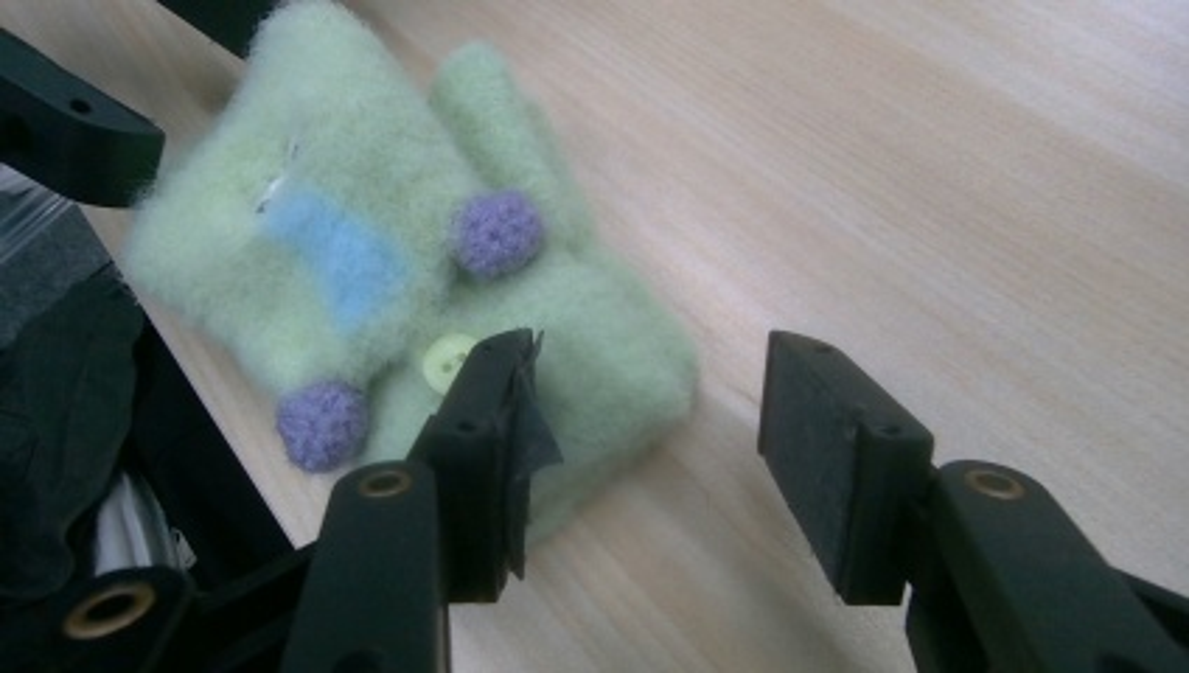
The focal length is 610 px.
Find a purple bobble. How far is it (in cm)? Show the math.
Location: (323, 410)
Edge pixels: (322, 385), (322, 469)
Size in the image = 469 - 385 = 84 px
Physical size ≈ 1.7 cm
Distance from the camera = focal length × physical size / size in the image = 610 × 1.7 / 84 = 12.3 cm
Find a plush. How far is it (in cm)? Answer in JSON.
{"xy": [365, 231], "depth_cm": 12.5}
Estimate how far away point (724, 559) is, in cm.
11.9
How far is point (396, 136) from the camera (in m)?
0.12
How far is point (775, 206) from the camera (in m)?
0.14
